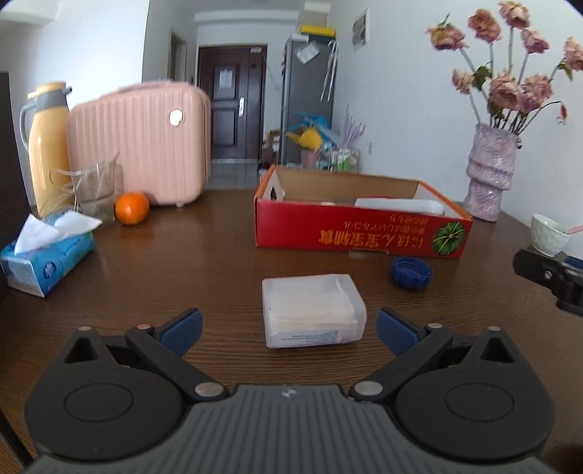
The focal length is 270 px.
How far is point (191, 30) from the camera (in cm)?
310.2
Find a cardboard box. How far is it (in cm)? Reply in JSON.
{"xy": [306, 209], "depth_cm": 34.6}
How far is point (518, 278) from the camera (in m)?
0.330
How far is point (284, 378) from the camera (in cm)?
19.4
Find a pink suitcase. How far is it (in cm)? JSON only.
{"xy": [155, 125], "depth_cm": 41.1}
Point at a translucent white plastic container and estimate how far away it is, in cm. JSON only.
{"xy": [319, 310], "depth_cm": 21.4}
